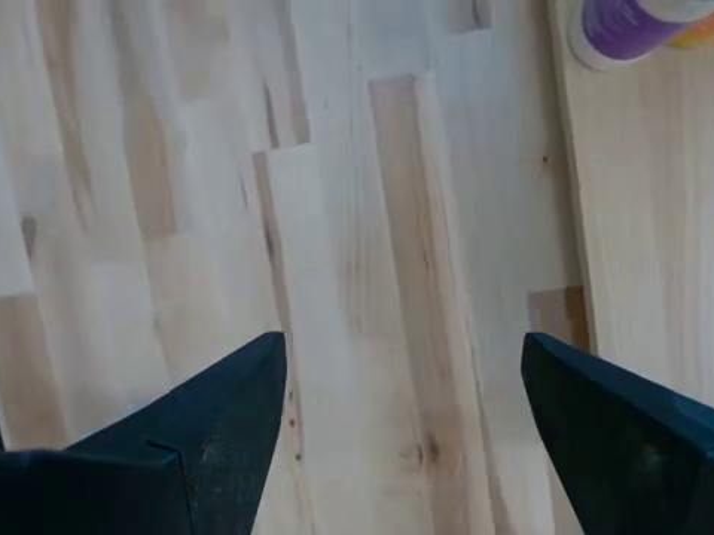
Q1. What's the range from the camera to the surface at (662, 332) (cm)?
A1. 28.6 centimeters

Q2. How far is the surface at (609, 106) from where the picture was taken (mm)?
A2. 275 millimeters

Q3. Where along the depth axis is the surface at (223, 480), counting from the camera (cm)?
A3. 7.1 centimeters

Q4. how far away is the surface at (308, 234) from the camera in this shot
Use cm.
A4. 34.0 centimeters

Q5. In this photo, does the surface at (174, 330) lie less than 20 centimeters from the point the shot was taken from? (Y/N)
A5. N

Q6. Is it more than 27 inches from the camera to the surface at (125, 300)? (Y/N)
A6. N

